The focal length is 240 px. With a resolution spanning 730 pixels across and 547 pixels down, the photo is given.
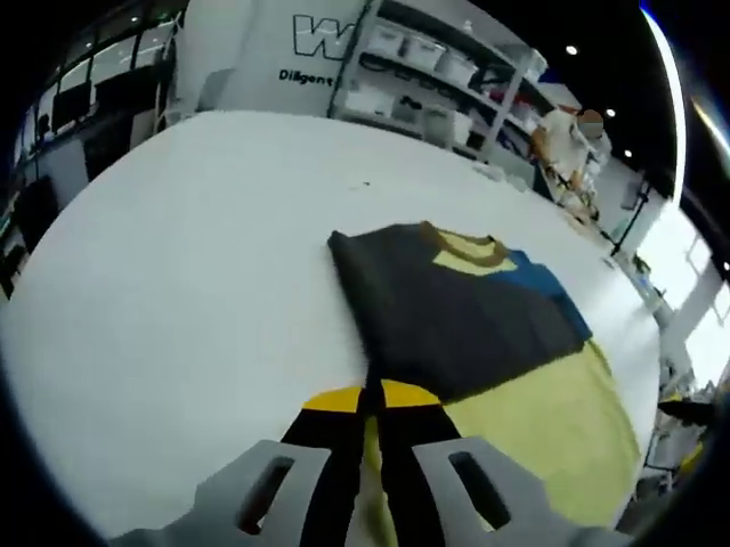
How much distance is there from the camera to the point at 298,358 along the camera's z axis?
0.422 feet

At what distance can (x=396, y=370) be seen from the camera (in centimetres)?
13.0

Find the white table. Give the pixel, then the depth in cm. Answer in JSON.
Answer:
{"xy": [171, 263], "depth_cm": 14.1}

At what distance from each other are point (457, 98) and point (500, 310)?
2.987 m

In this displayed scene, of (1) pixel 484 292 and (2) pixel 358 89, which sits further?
(2) pixel 358 89

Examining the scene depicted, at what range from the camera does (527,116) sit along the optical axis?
184.7cm

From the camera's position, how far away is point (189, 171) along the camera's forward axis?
0.802ft

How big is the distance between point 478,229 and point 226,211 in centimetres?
34.1

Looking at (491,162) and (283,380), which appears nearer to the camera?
(283,380)

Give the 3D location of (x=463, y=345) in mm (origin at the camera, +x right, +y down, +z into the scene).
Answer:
(67, 53, 161)

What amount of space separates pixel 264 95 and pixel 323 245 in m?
2.421

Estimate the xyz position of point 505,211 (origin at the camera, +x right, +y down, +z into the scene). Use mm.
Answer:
(322, -147, 501)

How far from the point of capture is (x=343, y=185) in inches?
12.37

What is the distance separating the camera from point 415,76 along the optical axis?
1.912 m

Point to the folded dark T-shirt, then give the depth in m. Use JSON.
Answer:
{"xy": [455, 307], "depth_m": 0.189}

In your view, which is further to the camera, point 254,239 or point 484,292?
point 484,292

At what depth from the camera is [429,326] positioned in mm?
164

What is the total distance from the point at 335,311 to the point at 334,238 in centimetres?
6.7

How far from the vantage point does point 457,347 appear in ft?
0.518
